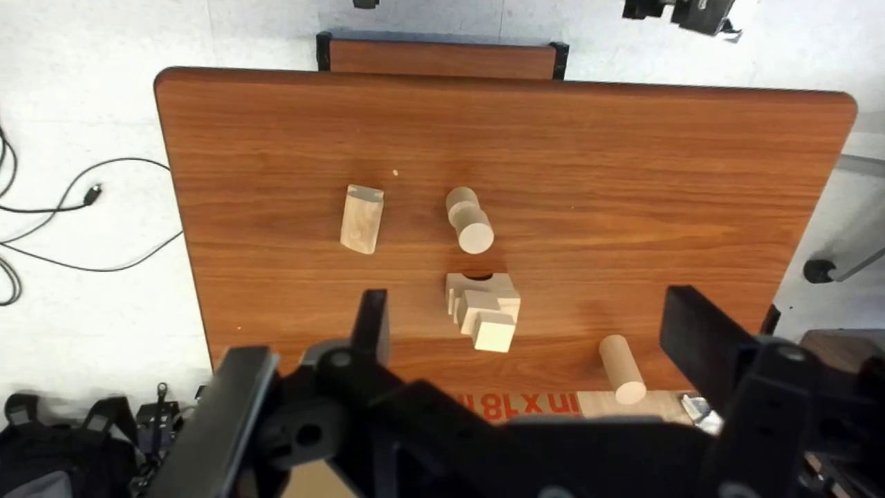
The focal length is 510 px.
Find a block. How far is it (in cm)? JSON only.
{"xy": [364, 201], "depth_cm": 42.5}
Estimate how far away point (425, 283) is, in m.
0.508
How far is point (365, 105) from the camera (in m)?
0.418
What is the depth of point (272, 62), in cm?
110.9
